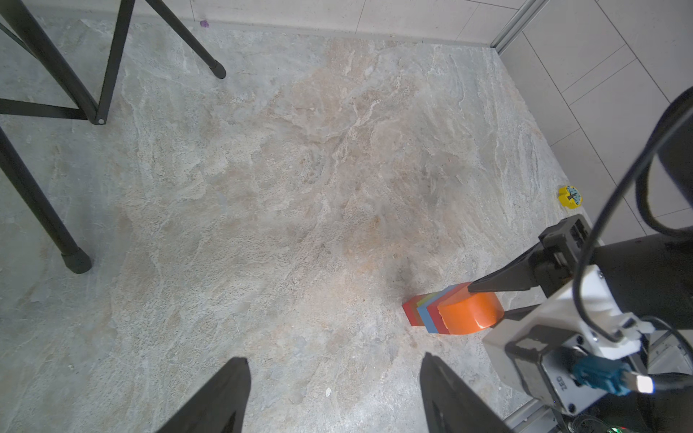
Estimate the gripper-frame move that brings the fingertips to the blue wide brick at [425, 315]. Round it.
The hand-frame displacement from the fingertips to the blue wide brick at [425, 315] is 11 cm to the right, 15 cm down and 17 cm forward.
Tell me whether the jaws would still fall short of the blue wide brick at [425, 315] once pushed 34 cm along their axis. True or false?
False.
